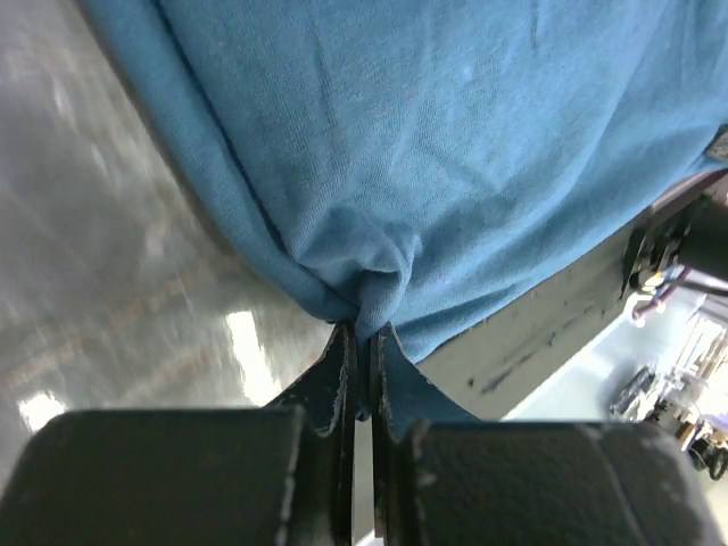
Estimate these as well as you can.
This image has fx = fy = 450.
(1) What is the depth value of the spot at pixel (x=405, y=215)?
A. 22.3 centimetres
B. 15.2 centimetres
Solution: B
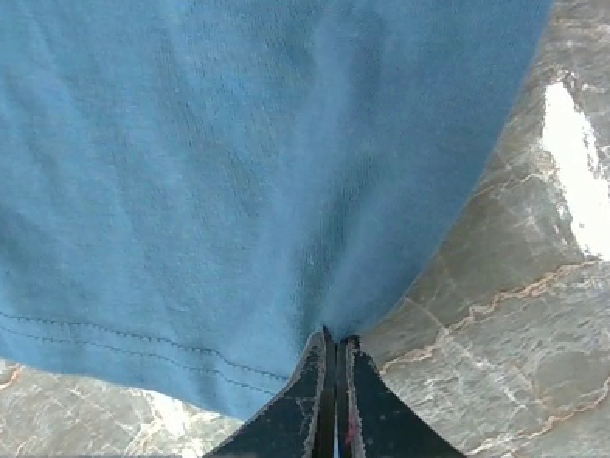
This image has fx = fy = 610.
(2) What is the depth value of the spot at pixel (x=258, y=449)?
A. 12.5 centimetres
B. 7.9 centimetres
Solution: B
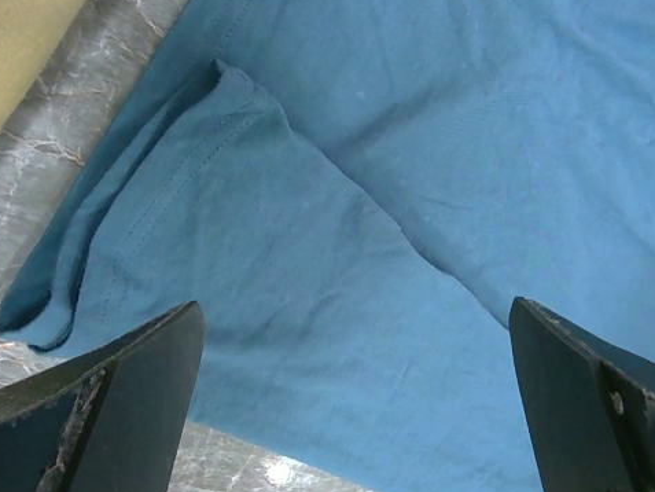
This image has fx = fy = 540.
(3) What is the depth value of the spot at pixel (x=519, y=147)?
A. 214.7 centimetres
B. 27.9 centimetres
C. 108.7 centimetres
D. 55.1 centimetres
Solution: B
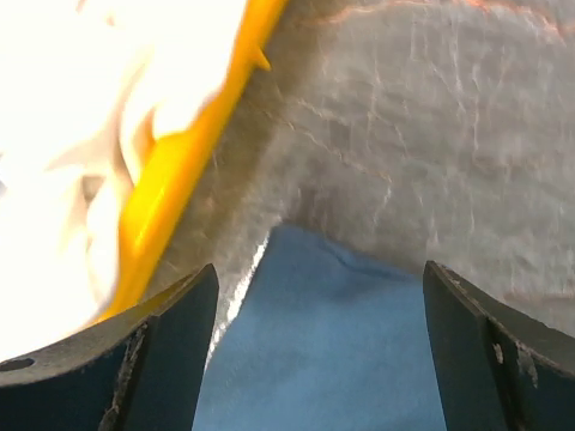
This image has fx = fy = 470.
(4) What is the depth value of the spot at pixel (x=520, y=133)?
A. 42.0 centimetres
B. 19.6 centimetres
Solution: B
